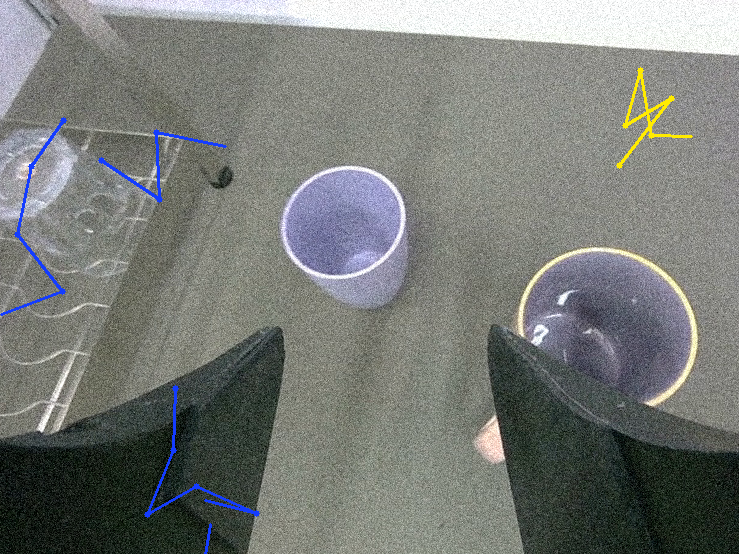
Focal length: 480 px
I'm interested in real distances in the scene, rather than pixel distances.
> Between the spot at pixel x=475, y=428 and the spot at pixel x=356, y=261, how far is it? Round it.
Best guess: 16 cm.
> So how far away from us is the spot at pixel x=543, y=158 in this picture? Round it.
About 41 cm.
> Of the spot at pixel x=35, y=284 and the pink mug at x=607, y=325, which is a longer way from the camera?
The spot at pixel x=35, y=284, I'd say.
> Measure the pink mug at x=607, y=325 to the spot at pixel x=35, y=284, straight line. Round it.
It comes to 49 cm.
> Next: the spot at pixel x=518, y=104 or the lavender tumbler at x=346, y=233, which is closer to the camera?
That would be the lavender tumbler at x=346, y=233.
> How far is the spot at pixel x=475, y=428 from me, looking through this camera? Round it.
Depth: 34 cm.
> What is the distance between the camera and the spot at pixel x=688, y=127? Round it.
Its depth is about 39 cm.
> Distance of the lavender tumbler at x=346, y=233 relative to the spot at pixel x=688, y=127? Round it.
31 cm
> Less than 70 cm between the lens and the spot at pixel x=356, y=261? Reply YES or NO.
YES
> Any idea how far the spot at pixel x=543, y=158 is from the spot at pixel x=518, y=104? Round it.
Approximately 6 cm.
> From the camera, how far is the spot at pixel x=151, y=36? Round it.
Estimated at 55 cm.
